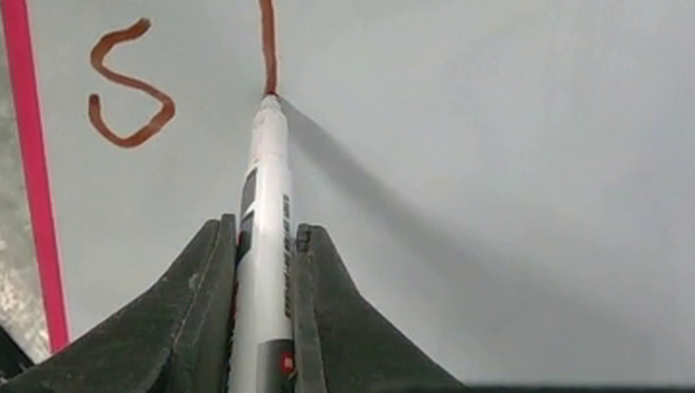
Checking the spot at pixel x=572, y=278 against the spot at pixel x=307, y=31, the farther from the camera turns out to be the spot at pixel x=572, y=278.
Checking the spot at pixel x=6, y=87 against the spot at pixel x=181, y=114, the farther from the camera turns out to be the spot at pixel x=6, y=87.
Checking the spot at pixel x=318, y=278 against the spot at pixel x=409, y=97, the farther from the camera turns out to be the spot at pixel x=409, y=97.
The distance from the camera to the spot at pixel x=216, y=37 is 7.3 in.
